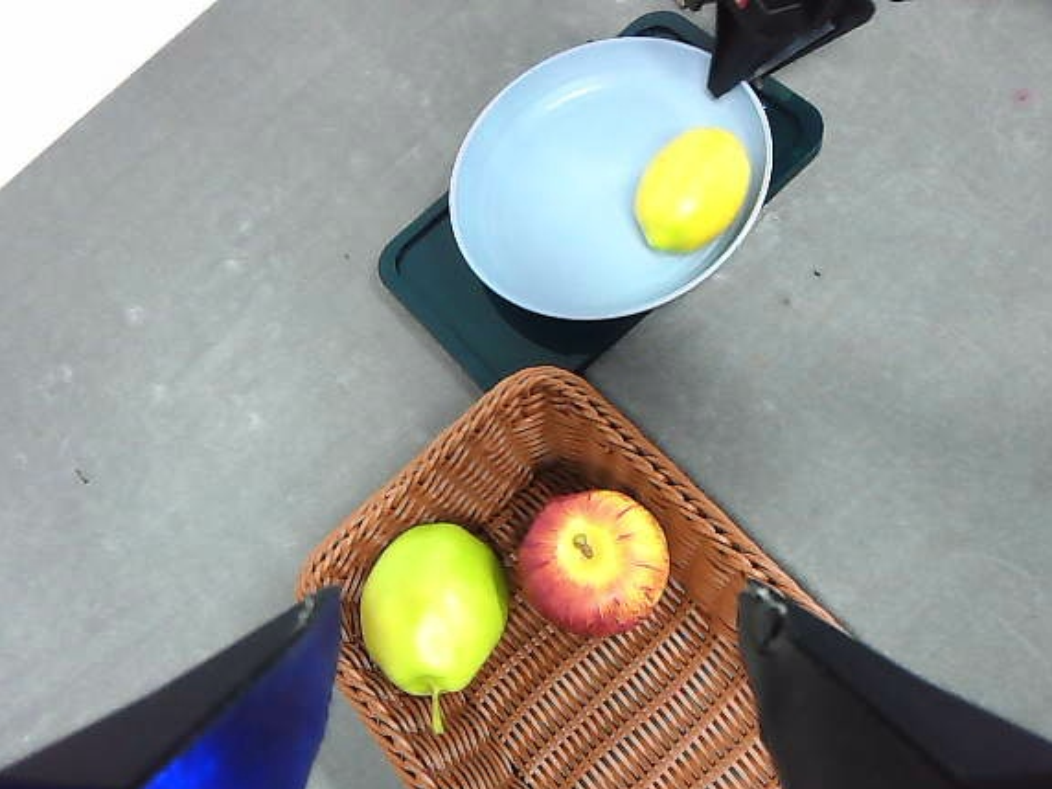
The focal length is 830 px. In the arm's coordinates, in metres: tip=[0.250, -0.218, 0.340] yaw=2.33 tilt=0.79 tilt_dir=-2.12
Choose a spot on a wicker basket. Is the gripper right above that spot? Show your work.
Wicker basket: at (675, 773)
Where the gripper would land: (711, 732)
Offset right in the image ≈ -0.019 m
Offset up in the image ≈ -0.019 m
Image right, in the arm's axes = (cos(yaw), sin(yaw)) = (cos(2.33), sin(2.33)) = (-0.688, 0.725)
Image up, in the arm's axes = (-sin(yaw), cos(yaw)) = (-0.725, -0.688)
Move = offset right × image right + offset up × image up = -0.019 × (-0.688, 0.725) + (-0.019) × (-0.725, -0.688) = (0.027, -0.001) m
New position = tip + move = (0.250, -0.218) + (0.027, -0.001) = (0.277, -0.219) m
Distance to move = √(0.027² + (-0.001)²) = 0.027 m
Lined up (within 0.02 m)? 0.027 ≥ 0.02, so no
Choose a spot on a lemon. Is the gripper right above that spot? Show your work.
Lemon: at (694, 188)
Where the gripper would land: (711, 732)
Offset right in the image ≈ 0.020 m, ignoring height (the point only appears left of the landing spot because of the viewpoint)
Offset up in the image ≈ 0.295 m
Image right, in the arm's axes = (cos(yaw), sin(yaw)) = (cos(2.33), sin(2.33)) = (-0.688, 0.725)
Image up, in the arm's axes = (-sin(yaw), cos(yaw)) = (-0.725, -0.688)
Move = offset right × image right + offset up × image up = 0.020 × (-0.688, 0.725) + 0.295 × (-0.725, -0.688) = (-0.228, -0.188) m
New position = tip + move = (0.250, -0.218) + (-0.228, -0.188) = (0.022, -0.406) m
Distance to move = √((-0.228)² + (-0.188)²) = 0.296 m
Lined up (within 0.02 m)? 0.296 ≥ 0.02, so no
